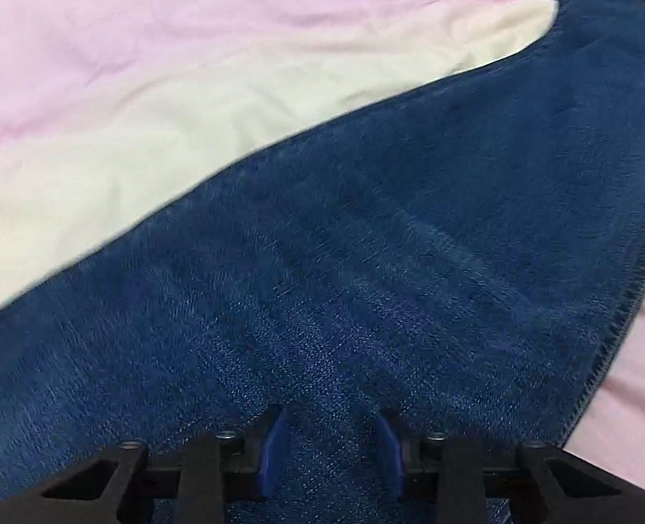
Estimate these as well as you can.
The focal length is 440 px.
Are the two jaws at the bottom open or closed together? They are open, with a gap between them.
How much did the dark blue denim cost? The photo doesn't show what the denim cost, so I can't tell.
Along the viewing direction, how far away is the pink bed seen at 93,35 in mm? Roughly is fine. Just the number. 296
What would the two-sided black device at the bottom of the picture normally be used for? It is a gripper, used for grasping and holding things.
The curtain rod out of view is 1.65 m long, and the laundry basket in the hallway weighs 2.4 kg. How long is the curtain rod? 1.65 m
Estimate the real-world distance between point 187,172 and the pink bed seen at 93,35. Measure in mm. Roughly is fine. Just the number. 215
